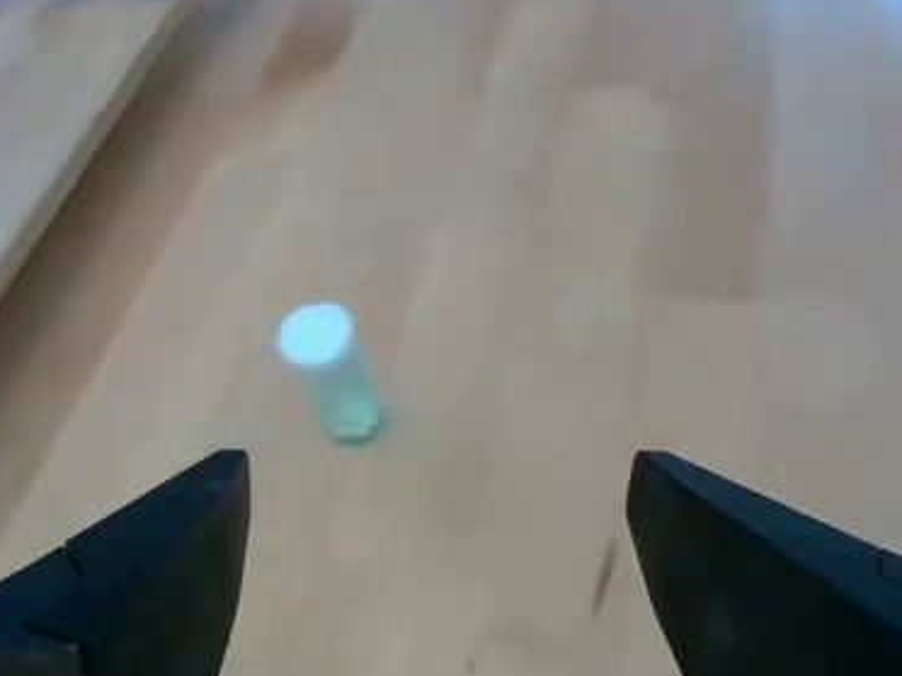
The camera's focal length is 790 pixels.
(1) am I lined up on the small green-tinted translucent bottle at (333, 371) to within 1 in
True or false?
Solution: False
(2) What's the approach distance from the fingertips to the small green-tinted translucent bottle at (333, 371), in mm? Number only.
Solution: 158
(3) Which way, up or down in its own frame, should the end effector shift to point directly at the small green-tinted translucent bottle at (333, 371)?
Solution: down
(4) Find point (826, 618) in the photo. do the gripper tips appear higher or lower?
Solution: Higher
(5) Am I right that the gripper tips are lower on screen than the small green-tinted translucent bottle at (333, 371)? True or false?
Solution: True
